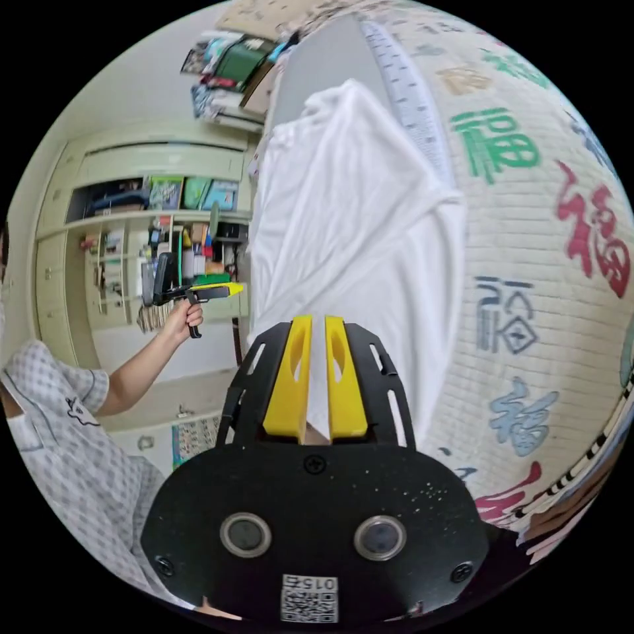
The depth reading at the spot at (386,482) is 40 millimeters.
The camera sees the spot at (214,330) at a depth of 2266 millimeters.
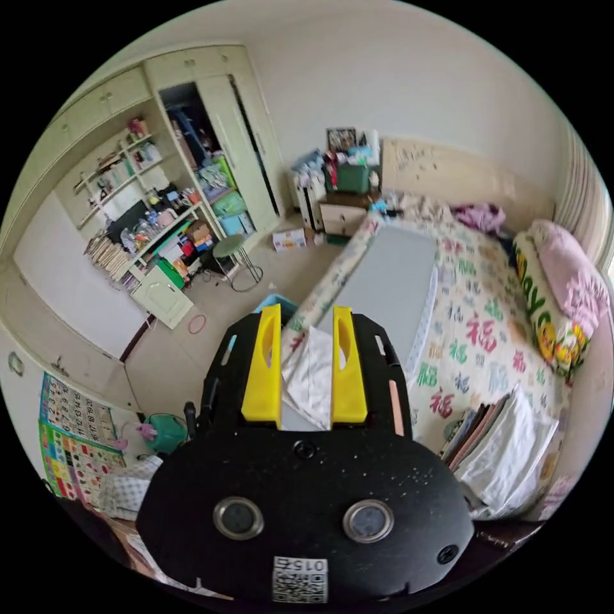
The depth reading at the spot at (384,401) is 64 millimeters.
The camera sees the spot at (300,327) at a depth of 833 millimeters.
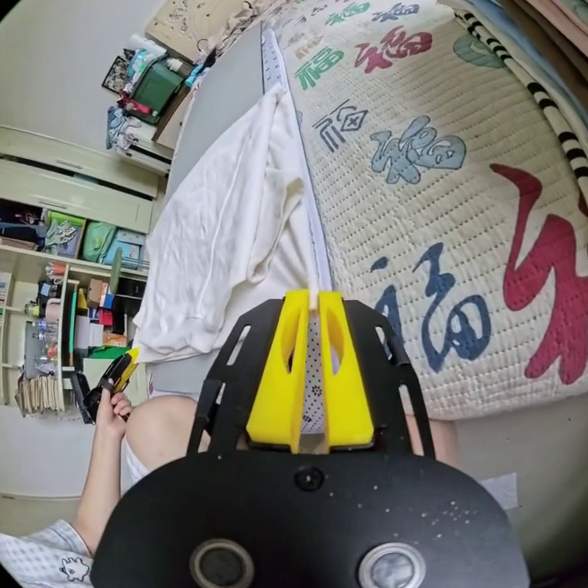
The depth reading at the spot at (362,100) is 200 millimeters.
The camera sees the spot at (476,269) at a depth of 123 millimeters.
